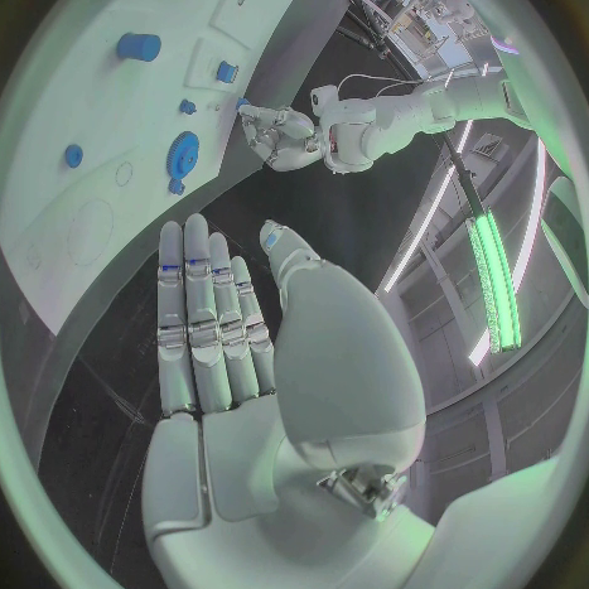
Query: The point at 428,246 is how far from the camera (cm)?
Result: approx. 218.2 cm
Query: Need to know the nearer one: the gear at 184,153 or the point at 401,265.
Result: the gear at 184,153
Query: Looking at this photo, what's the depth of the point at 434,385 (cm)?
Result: approx. 195.5 cm
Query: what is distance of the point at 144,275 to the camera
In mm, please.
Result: approx. 563 mm
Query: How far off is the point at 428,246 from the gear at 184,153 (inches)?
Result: approx. 121.0 in
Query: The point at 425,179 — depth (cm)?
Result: approx. 94.6 cm
